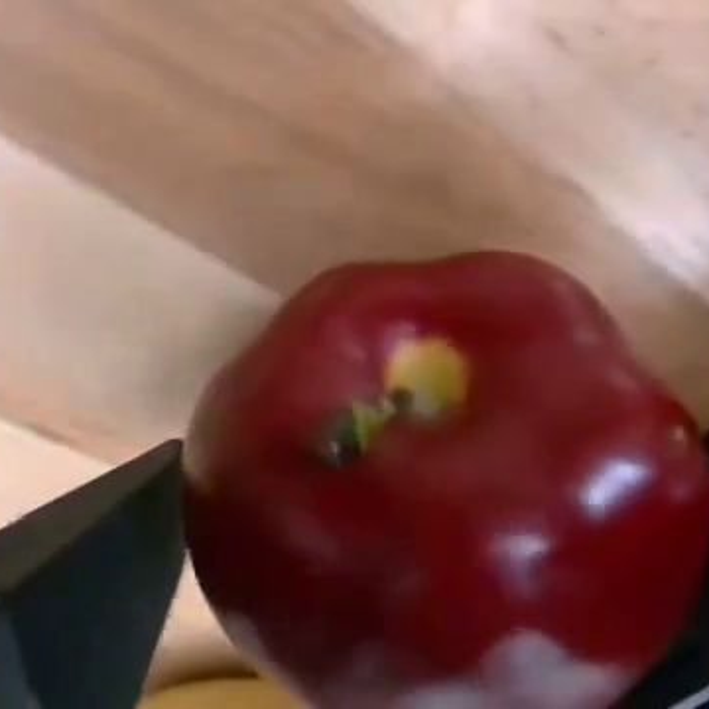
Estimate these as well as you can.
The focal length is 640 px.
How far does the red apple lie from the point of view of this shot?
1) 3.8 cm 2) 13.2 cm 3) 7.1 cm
3)
